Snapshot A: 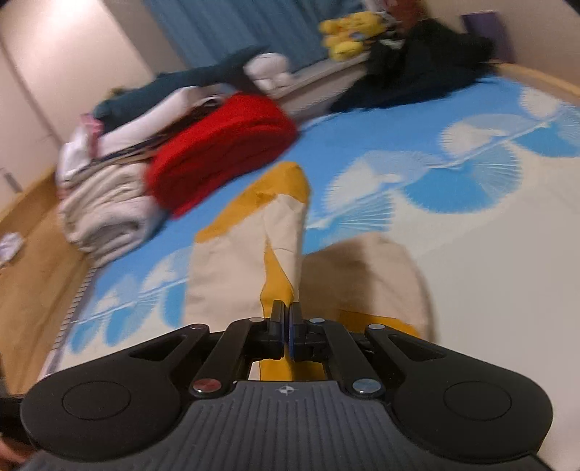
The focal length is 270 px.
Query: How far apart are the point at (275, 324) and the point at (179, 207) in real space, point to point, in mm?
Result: 1059
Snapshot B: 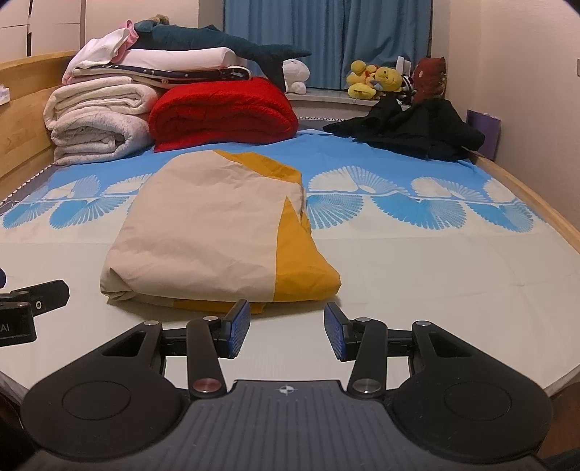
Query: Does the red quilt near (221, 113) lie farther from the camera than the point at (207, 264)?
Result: yes
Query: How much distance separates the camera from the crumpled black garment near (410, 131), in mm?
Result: 1024
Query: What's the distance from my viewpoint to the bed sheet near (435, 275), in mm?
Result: 419
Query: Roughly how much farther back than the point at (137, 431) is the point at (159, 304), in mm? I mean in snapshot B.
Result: 316
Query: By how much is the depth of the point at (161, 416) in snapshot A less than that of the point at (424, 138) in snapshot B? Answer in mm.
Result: 923
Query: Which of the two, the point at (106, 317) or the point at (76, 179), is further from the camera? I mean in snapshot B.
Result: point at (76, 179)
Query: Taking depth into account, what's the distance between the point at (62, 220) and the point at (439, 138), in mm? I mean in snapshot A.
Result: 1663
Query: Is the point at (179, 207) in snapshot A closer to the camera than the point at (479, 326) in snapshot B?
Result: no
